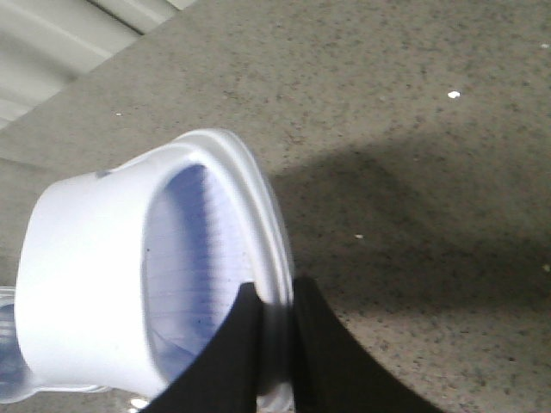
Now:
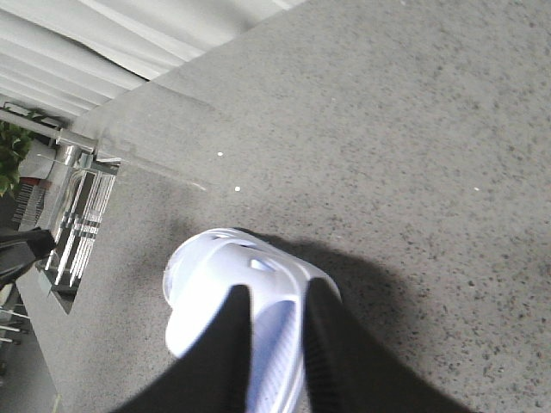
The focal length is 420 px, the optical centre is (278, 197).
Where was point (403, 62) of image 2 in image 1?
[212, 81]
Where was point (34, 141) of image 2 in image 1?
out of view
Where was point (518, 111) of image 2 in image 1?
[294, 98]
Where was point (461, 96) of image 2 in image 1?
[257, 97]
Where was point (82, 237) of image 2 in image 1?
out of view
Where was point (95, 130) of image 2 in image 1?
out of view
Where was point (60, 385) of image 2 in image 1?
out of view
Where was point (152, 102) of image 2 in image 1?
out of view
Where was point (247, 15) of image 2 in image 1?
[71, 67]
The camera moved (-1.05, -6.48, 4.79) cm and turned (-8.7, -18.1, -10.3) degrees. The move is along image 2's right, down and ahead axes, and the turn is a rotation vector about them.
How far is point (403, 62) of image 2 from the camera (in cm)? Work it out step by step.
Same point in image 1: (212, 81)
Lens distortion: small
Without the rotation = (212, 81) rotated by (8.7, 18.1, 10.3) degrees = (375, 9)
Shift in y = 9 - 62 = -53 px
Pixels from centre = 9 - 197 = -188 px
Depth = (focal length · move down - pixels from centre · move ahead) / shift = (420 · (-6.48) - (-188) · 4.79) / (-53) = (-2721.6 - (-900.52)) / (-53) = -1821.08 / (-53) = 34.4 cm
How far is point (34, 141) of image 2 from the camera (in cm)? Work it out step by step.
Same point in image 1: out of view, so can't triangulate
Estimated depth ≈ 152.0 cm
